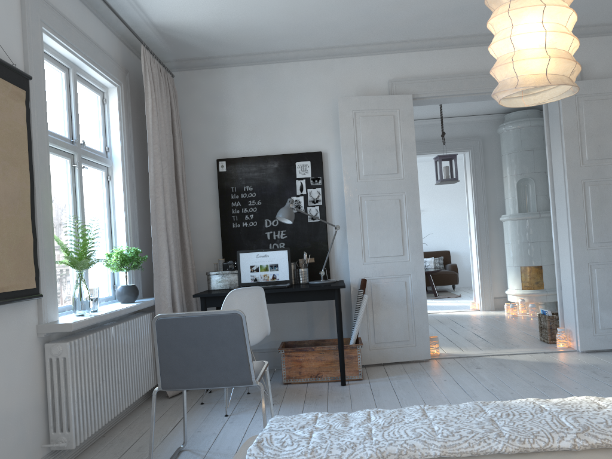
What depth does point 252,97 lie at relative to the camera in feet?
15.8

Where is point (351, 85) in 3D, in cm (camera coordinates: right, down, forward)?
(41, -139, 477)

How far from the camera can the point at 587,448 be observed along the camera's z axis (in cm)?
115

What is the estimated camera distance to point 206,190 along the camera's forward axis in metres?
4.81

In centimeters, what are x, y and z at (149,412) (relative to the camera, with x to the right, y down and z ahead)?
(-107, 119, 363)

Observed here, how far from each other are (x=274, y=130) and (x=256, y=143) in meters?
0.19

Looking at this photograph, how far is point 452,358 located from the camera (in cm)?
467

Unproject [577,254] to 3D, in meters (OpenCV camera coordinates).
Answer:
(2.33, 0.13, 4.56)

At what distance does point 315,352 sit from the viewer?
414cm

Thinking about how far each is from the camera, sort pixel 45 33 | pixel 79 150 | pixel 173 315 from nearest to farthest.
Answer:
1. pixel 173 315
2. pixel 45 33
3. pixel 79 150

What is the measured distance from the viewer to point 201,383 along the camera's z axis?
245 centimetres

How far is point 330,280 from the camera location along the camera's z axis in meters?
4.47

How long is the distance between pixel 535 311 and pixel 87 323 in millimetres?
5664

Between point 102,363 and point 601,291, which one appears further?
point 601,291

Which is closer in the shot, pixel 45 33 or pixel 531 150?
pixel 45 33

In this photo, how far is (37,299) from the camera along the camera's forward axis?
8.87 ft

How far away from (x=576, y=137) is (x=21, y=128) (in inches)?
167

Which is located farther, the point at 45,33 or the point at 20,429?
the point at 45,33

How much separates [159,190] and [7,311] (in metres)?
1.74

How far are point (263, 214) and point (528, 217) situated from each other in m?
4.05

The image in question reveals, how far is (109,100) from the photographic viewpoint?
395 centimetres

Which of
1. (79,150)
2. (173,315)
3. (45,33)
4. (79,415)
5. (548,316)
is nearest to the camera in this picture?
(173,315)

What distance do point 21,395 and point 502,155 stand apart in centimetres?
667
